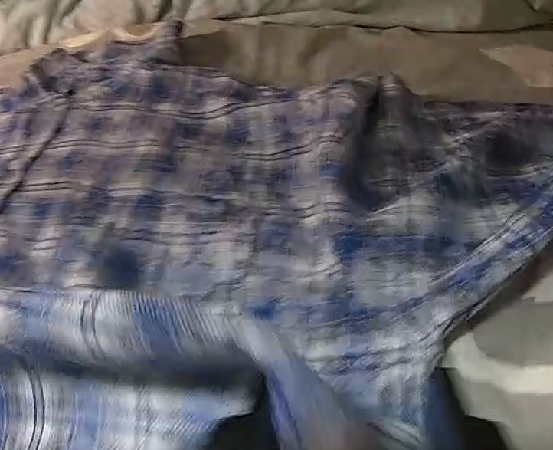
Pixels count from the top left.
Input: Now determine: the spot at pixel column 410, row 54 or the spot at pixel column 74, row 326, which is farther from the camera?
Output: the spot at pixel column 410, row 54
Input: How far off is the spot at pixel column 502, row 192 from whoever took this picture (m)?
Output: approximately 0.245 m
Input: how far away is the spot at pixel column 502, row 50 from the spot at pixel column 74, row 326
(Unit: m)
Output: approximately 0.493 m
